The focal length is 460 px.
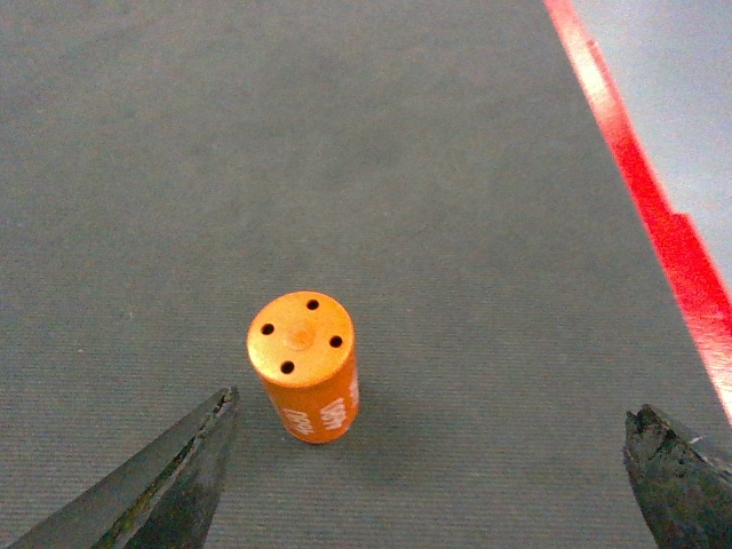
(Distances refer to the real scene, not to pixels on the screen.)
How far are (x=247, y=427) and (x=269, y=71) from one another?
359mm

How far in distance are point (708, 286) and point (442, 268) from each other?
0.176 metres

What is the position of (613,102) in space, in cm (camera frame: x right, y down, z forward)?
(22.1, -16.9, 42.0)

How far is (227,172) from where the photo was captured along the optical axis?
36.2cm

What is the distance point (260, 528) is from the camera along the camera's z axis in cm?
21.5

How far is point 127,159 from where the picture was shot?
1.221 ft

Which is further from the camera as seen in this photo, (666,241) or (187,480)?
(666,241)

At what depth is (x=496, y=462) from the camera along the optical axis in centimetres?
23.2

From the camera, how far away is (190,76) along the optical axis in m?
0.448

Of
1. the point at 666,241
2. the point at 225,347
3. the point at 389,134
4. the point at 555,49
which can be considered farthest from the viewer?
the point at 555,49

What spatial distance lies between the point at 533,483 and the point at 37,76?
0.558 meters

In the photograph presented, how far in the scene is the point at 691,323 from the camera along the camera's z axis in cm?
28.2

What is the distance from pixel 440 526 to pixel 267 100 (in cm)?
37.8

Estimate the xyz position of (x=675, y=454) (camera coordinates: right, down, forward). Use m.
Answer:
(0.055, 0.031, 0.082)

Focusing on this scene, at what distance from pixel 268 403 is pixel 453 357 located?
0.108 metres

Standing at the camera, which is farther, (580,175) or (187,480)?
(580,175)

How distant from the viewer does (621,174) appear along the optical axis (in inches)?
14.33

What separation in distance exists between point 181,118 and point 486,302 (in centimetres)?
31.4

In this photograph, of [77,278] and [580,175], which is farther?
[580,175]

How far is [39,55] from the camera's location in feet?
1.536

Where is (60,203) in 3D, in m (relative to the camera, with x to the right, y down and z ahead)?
(-0.238, -0.061, 0.342)

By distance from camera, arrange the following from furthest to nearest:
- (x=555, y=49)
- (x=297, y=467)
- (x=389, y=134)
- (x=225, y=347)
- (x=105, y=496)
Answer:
(x=555, y=49) → (x=389, y=134) → (x=225, y=347) → (x=297, y=467) → (x=105, y=496)

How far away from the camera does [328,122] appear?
0.401m
